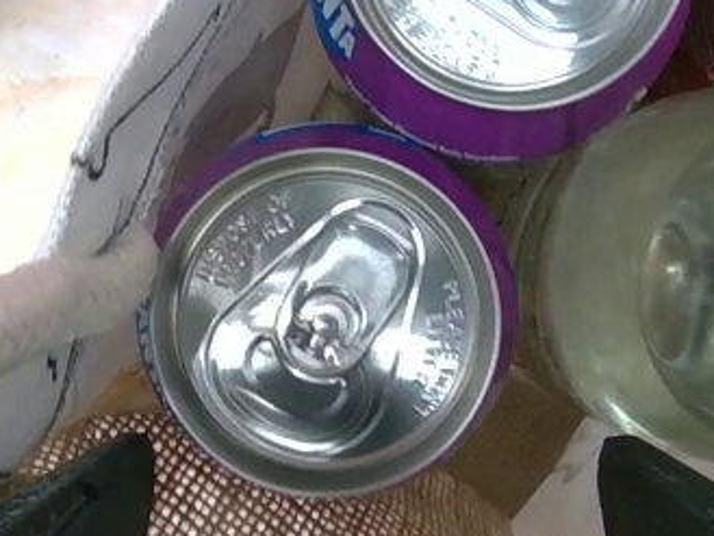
Which is nearest the camera out of point (578,491) and point (148,465)?
Answer: point (148,465)
How far into the scene is point (591,24), counting from the camera in centimetres? Just the number.
Answer: 13.0
What's the front-to-back distance from point (600,1) to point (48,176), relative to the camera in centimetres? Just the number.
Answer: 11.6
Point (48,176) and point (578,491): distance in centimetres? Just the number.
Answer: 17.5
what is distance of point (504,304) to the camera
Give it in centimetres. Just the number.
Answer: 13.0
